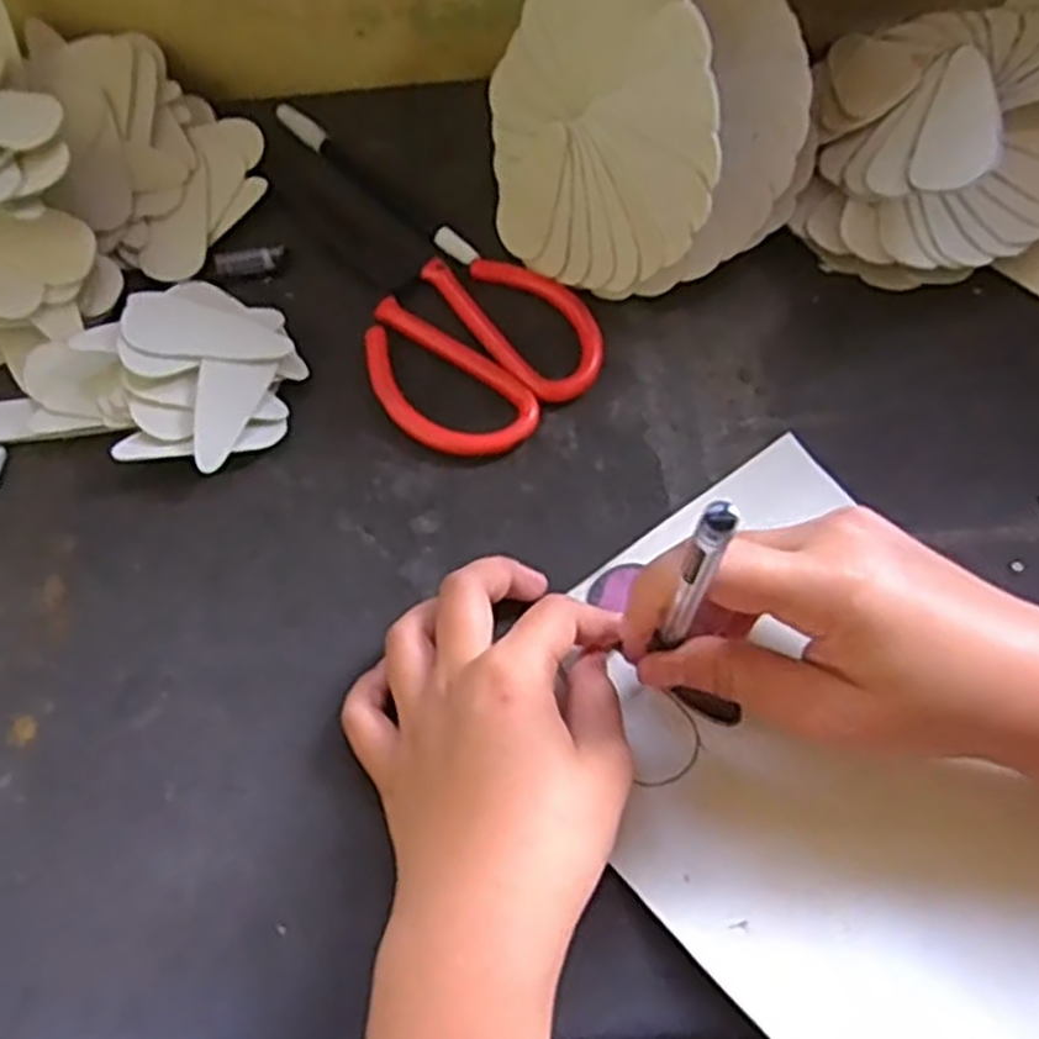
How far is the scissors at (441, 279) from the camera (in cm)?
42.9
